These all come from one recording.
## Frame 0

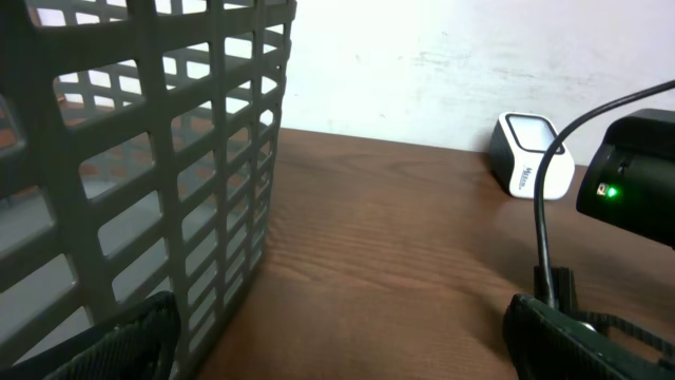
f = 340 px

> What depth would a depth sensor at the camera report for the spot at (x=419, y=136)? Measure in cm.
61.1
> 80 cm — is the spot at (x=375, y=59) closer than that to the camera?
yep
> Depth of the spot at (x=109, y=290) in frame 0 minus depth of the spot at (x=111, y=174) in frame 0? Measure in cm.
-22.1
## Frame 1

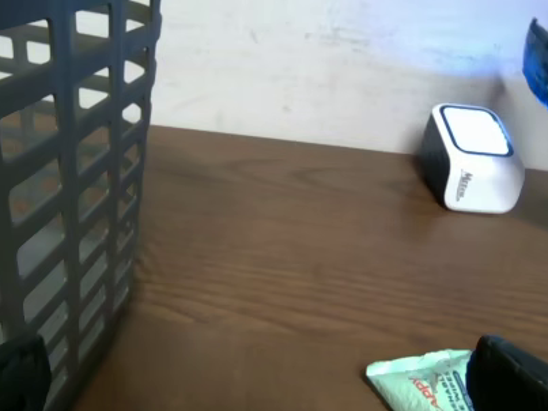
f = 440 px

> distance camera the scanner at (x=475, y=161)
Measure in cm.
47.8
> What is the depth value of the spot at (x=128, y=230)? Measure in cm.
26.0
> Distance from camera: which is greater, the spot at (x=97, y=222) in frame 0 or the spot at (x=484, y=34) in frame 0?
spot at (x=484, y=34) in frame 0
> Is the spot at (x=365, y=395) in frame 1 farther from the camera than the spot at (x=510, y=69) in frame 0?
nope
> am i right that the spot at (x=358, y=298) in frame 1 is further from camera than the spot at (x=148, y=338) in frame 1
yep
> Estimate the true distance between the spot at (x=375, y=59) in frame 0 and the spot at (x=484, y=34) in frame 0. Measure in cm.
16.7
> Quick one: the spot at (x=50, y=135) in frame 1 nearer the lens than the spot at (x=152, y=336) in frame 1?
yep
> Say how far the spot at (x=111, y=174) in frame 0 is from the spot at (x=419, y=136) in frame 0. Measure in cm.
46.7
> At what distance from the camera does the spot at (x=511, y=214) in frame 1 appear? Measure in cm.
52.8
